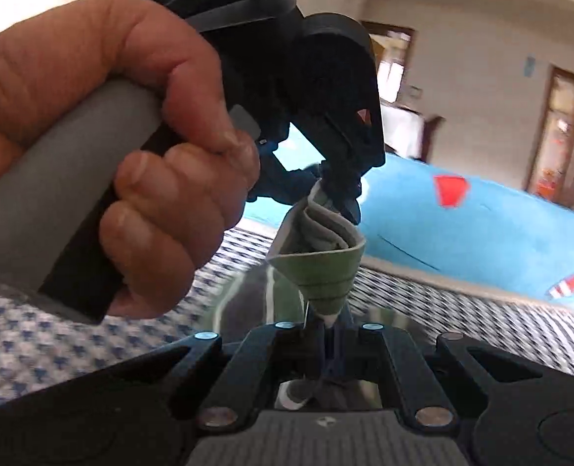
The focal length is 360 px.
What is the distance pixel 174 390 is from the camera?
2.55 inches

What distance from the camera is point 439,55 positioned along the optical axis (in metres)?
3.82

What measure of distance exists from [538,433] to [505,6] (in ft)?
16.22

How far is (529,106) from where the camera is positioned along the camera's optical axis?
11.364 ft

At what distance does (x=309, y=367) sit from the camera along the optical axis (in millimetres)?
91

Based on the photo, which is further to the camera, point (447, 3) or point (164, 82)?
point (447, 3)

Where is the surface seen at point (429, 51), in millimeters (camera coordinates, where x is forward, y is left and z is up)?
(3860, -1696, 2219)

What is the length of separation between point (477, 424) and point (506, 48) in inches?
188.06

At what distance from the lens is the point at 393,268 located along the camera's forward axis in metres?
0.55

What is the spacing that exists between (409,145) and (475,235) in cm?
168.5

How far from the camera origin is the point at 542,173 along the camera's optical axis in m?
3.67

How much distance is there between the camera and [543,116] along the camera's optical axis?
11.246ft

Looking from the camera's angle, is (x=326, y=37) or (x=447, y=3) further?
(x=447, y=3)

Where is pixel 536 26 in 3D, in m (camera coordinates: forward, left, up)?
(3.141, -2.931, 2.492)

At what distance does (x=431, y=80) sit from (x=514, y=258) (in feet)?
13.48

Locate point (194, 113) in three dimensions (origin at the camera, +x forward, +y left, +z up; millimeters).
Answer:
(100, 27, 34)

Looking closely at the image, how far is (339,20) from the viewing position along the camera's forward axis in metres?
0.15

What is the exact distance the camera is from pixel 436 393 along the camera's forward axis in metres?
0.06

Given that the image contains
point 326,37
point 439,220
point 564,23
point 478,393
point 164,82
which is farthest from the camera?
point 564,23

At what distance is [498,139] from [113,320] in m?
4.43

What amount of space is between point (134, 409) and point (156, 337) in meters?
0.26

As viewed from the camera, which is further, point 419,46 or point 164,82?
point 419,46

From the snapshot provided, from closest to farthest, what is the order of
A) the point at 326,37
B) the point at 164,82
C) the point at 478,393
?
1. the point at 478,393
2. the point at 164,82
3. the point at 326,37
